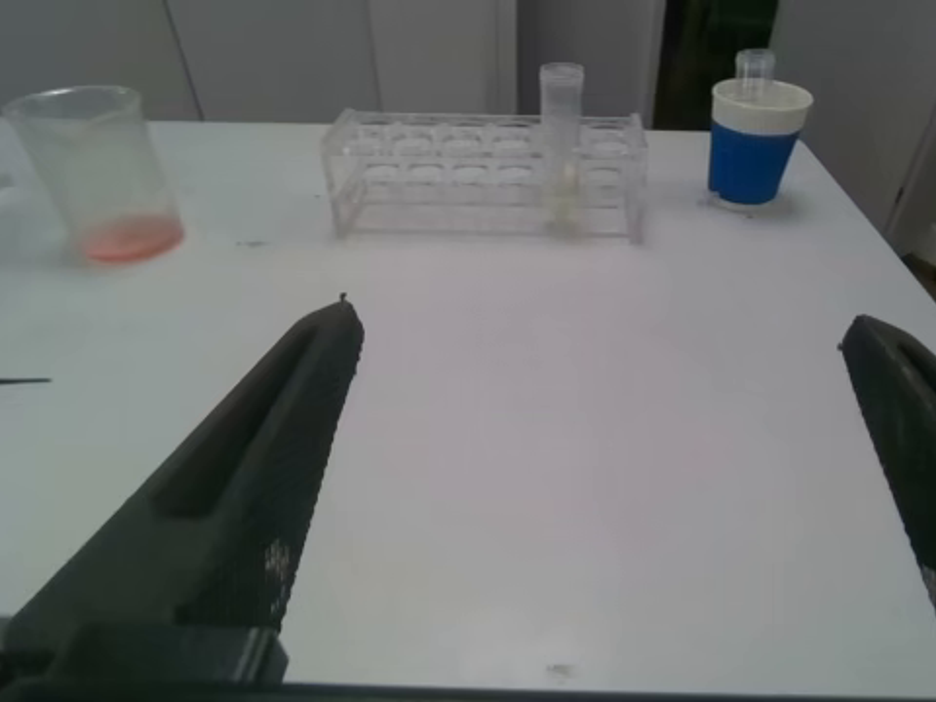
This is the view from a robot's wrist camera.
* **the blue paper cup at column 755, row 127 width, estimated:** 6.2 cm
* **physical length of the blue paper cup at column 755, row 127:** 8.8 cm
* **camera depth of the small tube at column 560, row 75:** 44.1 cm
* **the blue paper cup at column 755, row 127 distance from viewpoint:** 48.8 cm
